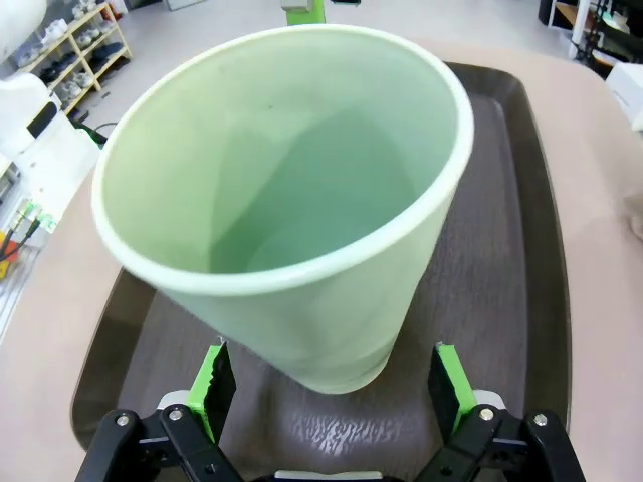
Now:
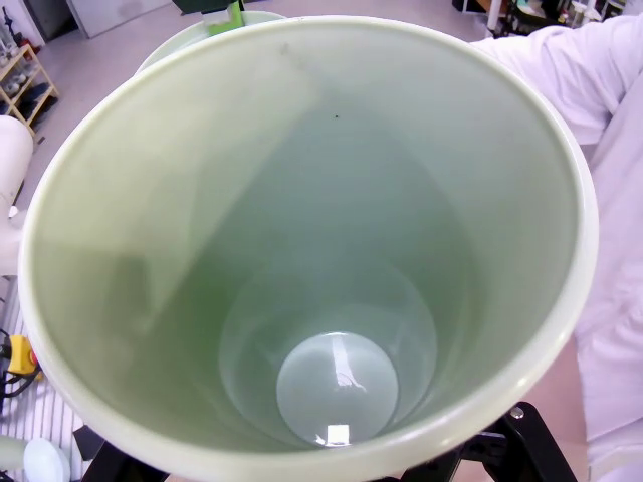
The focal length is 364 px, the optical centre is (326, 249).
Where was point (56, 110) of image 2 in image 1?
[126, 70]
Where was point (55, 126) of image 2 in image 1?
[122, 84]
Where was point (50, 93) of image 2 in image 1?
[123, 54]
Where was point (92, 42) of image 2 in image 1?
[173, 14]
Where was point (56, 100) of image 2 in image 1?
[128, 61]
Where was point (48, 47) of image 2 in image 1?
[130, 15]
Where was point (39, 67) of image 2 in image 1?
[115, 26]
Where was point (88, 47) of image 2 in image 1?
[169, 18]
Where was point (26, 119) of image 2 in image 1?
[94, 73]
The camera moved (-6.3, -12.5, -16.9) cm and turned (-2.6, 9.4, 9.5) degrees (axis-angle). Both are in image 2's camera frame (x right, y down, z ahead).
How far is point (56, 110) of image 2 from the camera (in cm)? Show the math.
Same point in image 1: (126, 70)
Lens distortion: too large to triangulate
Estimated depth ≈ 221.1 cm
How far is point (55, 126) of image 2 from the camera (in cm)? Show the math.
Same point in image 1: (122, 84)
Lens distortion: too large to triangulate
Estimated depth ≈ 211.1 cm
